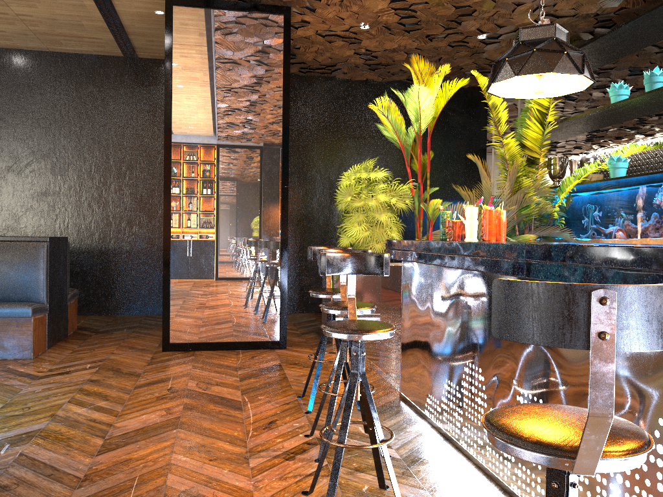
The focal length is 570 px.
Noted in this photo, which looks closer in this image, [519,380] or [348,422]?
[348,422]

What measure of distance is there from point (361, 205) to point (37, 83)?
16.9 ft

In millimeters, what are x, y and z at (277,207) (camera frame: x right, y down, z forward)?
(-562, -428, 5970)

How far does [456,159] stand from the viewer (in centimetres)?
923

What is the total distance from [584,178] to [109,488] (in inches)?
247

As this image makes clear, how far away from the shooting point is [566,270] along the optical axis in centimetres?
203

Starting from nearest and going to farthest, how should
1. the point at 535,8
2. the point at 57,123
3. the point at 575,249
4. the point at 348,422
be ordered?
the point at 575,249, the point at 348,422, the point at 535,8, the point at 57,123

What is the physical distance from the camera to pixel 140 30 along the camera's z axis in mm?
7192

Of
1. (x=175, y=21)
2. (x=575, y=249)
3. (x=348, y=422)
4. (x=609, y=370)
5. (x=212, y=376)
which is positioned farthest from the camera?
(x=175, y=21)

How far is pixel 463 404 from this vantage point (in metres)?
3.16

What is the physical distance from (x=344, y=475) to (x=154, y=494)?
898mm

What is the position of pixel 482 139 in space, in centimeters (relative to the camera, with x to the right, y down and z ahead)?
(244, -177, 931)

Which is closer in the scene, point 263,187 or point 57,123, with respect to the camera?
point 263,187

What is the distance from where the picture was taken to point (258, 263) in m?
5.95

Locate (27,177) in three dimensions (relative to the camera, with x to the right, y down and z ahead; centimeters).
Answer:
(-426, -99, 804)

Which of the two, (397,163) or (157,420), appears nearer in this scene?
(157,420)

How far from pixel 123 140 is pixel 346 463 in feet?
21.9

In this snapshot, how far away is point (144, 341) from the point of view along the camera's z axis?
249 inches

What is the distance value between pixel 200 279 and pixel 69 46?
14.1ft

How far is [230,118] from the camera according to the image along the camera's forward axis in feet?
19.2

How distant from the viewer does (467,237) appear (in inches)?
135

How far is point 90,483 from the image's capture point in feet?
8.86

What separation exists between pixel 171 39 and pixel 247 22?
0.78 meters
